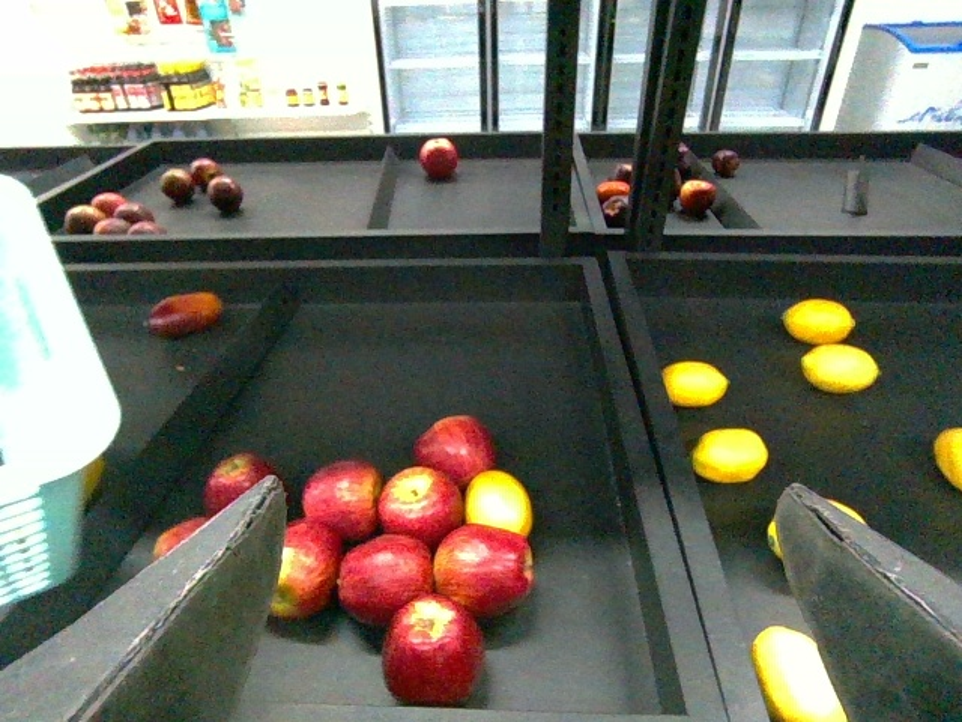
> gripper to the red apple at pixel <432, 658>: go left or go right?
My answer: left.
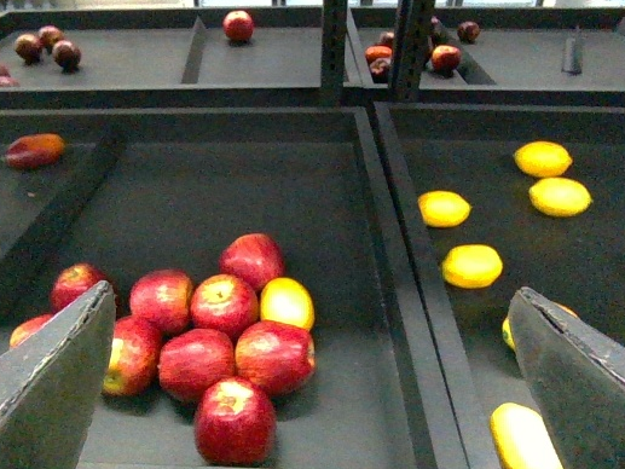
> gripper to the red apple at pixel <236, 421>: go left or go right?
My answer: left.
